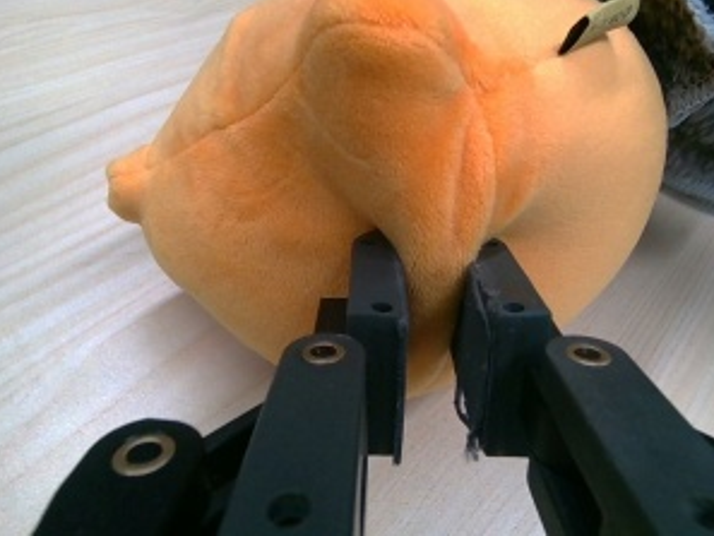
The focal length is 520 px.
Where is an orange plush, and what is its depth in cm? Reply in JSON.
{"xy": [388, 111], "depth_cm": 8.6}
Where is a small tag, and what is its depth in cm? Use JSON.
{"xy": [611, 15], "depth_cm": 9.8}
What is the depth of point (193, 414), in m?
0.147
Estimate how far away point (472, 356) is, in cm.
8.5
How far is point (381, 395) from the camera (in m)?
0.080
